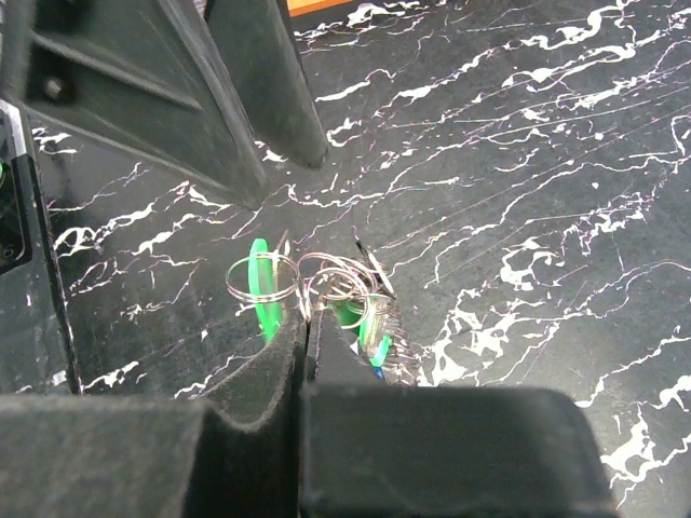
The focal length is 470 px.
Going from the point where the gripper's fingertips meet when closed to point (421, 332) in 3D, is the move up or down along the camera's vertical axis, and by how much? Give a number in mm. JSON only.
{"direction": "down", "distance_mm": 32}

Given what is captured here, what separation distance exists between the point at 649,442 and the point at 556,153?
0.711 feet

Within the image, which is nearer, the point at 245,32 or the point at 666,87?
the point at 245,32

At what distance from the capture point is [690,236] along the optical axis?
0.332 meters

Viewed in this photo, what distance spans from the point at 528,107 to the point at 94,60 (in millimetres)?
358

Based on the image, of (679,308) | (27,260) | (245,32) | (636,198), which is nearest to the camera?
(245,32)

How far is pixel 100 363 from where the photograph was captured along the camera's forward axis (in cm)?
33.8

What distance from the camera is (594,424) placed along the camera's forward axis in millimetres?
33

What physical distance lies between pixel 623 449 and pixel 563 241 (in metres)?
0.141

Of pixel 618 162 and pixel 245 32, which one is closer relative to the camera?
pixel 245 32

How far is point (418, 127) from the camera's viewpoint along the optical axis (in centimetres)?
40.3

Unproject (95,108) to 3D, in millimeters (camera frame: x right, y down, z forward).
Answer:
(-79, -48, 145)

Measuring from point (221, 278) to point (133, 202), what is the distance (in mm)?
118

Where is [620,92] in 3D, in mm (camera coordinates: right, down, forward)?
(231, -140, 396)

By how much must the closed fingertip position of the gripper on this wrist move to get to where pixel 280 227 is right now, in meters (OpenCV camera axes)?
(-0.041, -0.045, 0.225)

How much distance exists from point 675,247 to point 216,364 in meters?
0.333

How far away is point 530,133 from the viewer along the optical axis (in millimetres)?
388

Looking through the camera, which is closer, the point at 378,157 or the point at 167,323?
the point at 167,323

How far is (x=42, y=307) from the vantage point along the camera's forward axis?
36.8cm

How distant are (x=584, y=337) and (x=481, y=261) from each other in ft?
0.275

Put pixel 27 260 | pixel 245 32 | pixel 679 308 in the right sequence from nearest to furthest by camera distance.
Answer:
pixel 245 32
pixel 679 308
pixel 27 260

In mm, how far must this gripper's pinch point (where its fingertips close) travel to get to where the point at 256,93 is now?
107

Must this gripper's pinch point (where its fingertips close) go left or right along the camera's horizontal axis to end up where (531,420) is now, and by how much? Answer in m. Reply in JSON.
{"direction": "right", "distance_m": 0.024}

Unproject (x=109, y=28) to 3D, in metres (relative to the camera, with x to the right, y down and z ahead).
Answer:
(-0.069, -0.067, 0.134)

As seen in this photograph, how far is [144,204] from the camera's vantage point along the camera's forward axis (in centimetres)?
40.0

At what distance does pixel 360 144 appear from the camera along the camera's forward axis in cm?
40.2

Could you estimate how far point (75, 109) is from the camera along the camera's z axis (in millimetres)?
144
